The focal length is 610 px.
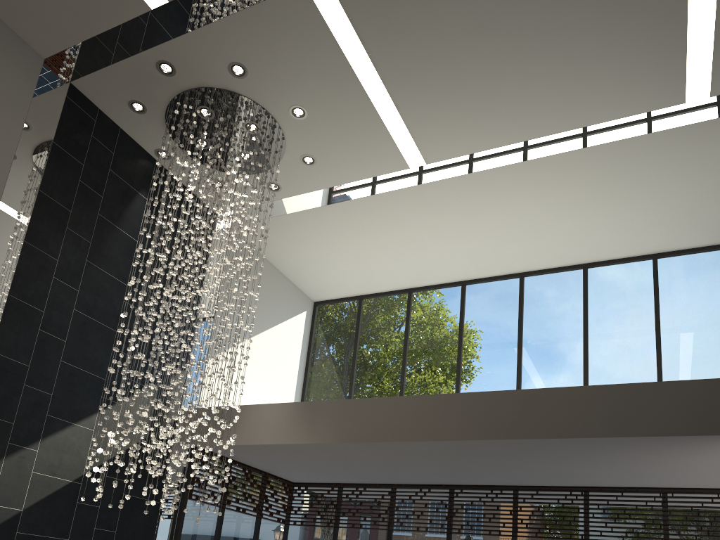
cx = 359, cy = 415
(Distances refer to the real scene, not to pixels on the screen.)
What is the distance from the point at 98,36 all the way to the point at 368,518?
6.41 meters

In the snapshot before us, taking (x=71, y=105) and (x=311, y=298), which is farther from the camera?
(x=311, y=298)

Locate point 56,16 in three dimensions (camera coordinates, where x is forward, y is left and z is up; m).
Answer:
(5.44, 2.72, 3.58)

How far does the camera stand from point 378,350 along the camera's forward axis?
9.51 m

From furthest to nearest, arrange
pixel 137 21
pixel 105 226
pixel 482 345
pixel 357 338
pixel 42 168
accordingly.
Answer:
pixel 357 338 > pixel 482 345 > pixel 105 226 > pixel 42 168 > pixel 137 21

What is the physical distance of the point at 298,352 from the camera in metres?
9.85

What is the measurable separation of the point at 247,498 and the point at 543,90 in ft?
19.5

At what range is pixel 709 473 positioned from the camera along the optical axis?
20.5 ft

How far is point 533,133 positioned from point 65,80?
4.77 meters

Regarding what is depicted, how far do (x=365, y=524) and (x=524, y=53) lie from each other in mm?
5939

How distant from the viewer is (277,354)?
931 centimetres

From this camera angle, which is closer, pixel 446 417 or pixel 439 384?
pixel 446 417

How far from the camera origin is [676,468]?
6.18 metres

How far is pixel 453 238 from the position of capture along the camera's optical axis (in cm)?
813

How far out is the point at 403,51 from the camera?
5432 mm

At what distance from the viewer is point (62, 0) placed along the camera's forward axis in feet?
17.3

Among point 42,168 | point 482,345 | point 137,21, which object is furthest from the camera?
point 482,345

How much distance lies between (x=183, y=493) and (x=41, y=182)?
12.0 feet

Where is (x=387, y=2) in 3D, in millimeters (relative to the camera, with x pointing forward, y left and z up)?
(4997, -223, 3405)

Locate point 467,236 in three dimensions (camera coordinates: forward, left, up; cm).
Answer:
(807, -143, 238)

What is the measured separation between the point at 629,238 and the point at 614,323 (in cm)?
108

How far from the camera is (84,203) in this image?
6.27 meters

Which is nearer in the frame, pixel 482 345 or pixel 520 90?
pixel 520 90
